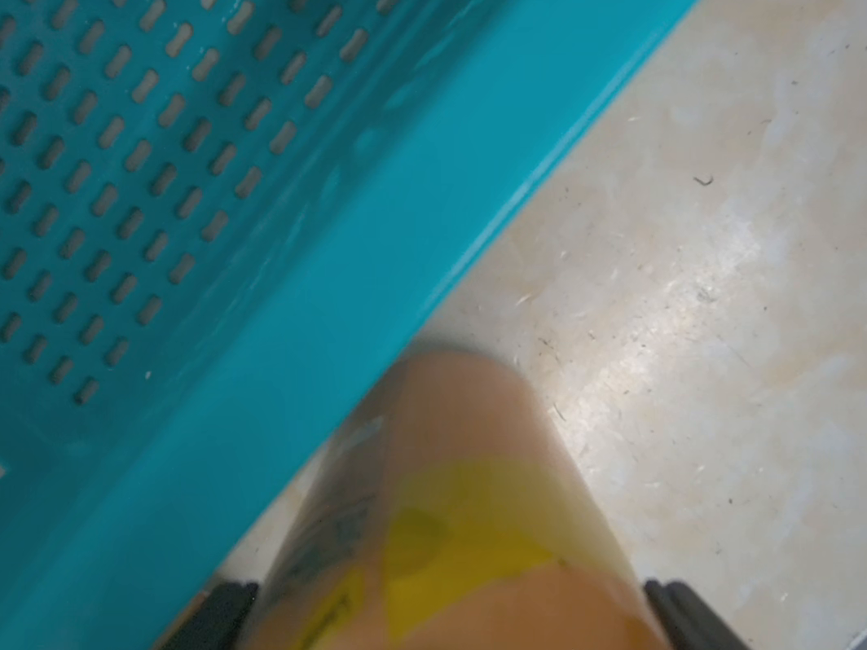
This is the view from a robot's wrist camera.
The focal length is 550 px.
> Is the basket at (49, 228) supposed to come closer to the camera or go farther from the camera to get to the orange can at (451, 615)?
closer
> Which direction in the image, down or up, should the orange can at (451, 615) be moved toward the basket at (49, 228)?
up
> Would the gripper be moving toward the basket at (49, 228) if it shifted to the right? Answer yes or no.
No
> Horizontally in the photo, is the path from the orange can at (451, 615) to the basket at (49, 228) to the right or to the left?
left
